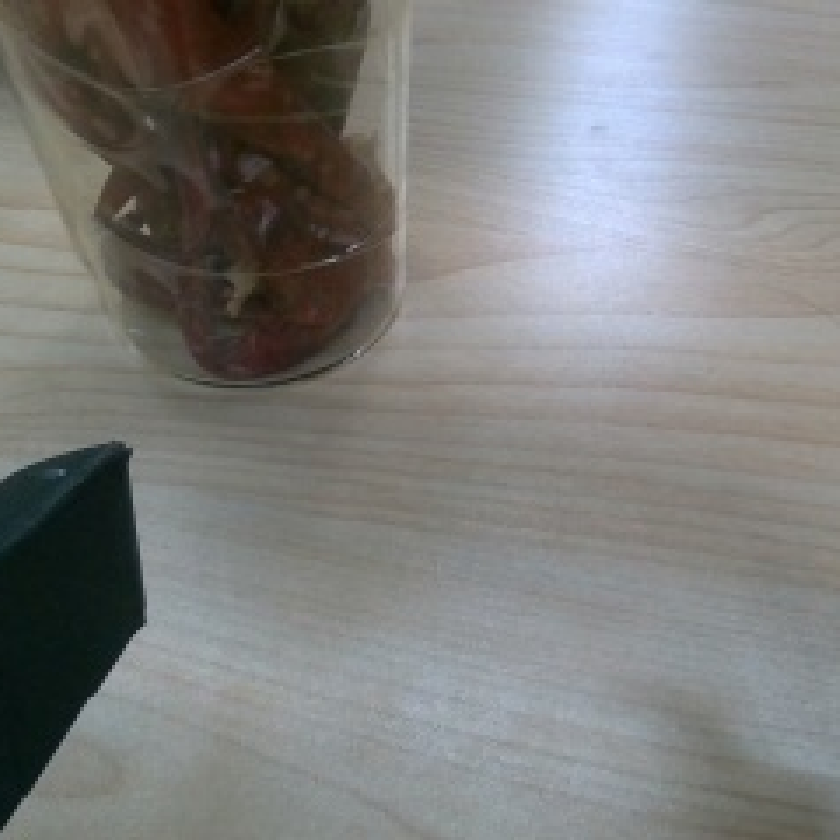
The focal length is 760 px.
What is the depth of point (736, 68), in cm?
24.1
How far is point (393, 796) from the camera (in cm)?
10.6
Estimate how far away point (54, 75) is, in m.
0.104
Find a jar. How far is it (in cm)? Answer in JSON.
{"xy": [211, 110], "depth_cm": 10.9}
